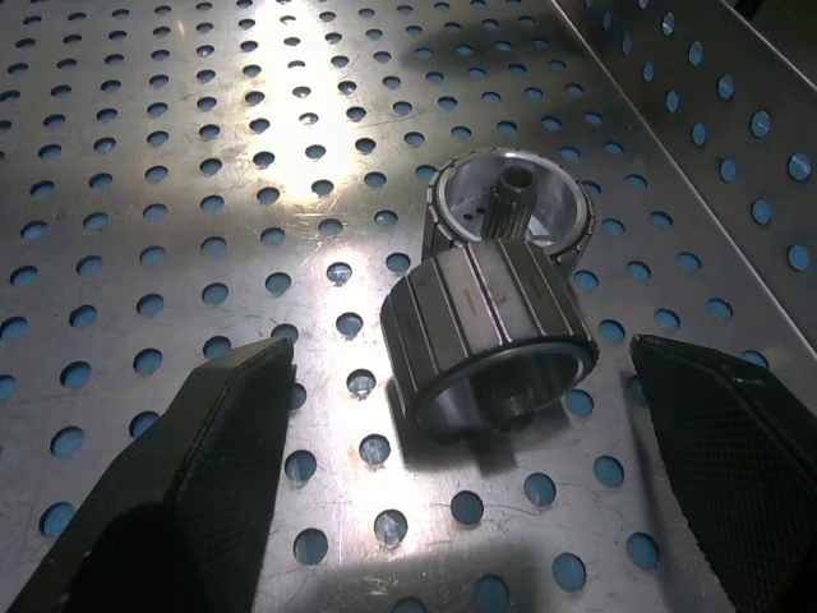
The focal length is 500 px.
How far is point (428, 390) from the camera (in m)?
0.087
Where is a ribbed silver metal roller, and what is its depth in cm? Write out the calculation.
Location: (489, 341)
Endpoints: (396, 381), (570, 296)
Apparent span = sqrt((570 - 396)**2 + (381 - 296)**2) = 194 px
Real span ~ 3.6 cm
Distance from the camera = focal length * real span / apparent span = 500 * 3.6 / 194 = 9.3 cm
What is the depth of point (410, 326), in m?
0.094
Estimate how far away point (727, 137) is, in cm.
14.0
